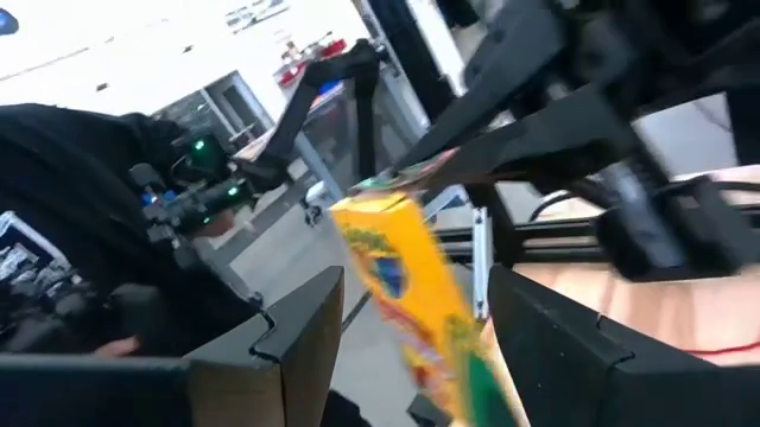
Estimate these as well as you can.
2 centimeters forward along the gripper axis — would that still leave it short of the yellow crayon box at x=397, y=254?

no

